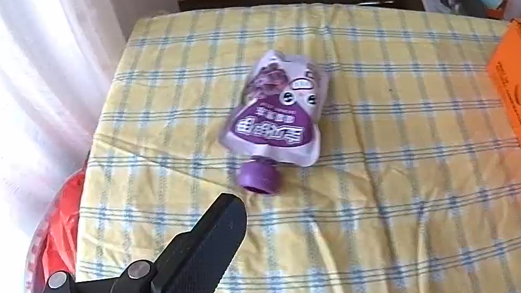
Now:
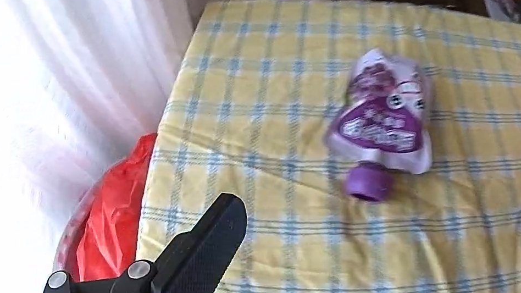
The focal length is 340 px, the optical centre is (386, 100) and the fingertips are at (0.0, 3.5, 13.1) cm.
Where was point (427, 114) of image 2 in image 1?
[320, 109]
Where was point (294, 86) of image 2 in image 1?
[203, 91]
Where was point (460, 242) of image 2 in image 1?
[354, 233]
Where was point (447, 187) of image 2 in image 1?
[341, 179]
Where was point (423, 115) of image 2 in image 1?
[314, 109]
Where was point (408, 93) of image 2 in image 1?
[299, 89]
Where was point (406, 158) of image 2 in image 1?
[295, 151]
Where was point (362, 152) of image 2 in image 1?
[253, 147]
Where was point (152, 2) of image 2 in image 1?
[85, 25]
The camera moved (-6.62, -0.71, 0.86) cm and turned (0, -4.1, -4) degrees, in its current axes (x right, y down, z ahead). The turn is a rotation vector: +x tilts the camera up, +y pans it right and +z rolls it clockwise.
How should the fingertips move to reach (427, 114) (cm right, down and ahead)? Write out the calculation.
In image 1: (320, 109)
Lens distortion: small
With the camera's turn undone = (320, 109) rotated by (0, 4.1, 4) degrees = (344, 105)
Shift in x = 344 - 427 = -83 px
Pixels from centre = 344 - 386 = -42 px
Depth = (focal length * move right - pixels from centre * move ahead) / shift = (340 * (-6.62) - (-42) * 0.86) / (-83) = (-2250.8 - (-36.12)) / (-83) = -2214.68 / (-83) = 26.7 cm
Right of the camera = (x - centre x) * depth / focal length = (427 - 386) * 26.7 / 340 = 3.2 cm
Down from the camera = (y - centre y) * depth / focal length = (114 - 100) * 26.7 / 340 = 1.1 cm
Offset = (right, down, depth) - fingertips = (3.2, 1.1, 26.7) - (0.0, 3.5, 13.1) = (3.2, -2.4, 13.6) cm
Would the fingertips close on that exact spot? no
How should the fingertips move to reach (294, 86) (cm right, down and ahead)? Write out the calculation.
In image 1: (203, 91)
Lens distortion: too large to triangulate
Estimated depth: about 27.6 cm
Right of the camera: about -7.7 cm
Down from the camera: about -1.2 cm
Offset = (right, down, depth) - fingertips = (-7.7, -1.2, 27.6) - (0.0, 3.5, 13.1) = (-7.7, -4.7, 14.5) cm
Would the fingertips close on that exact spot? no
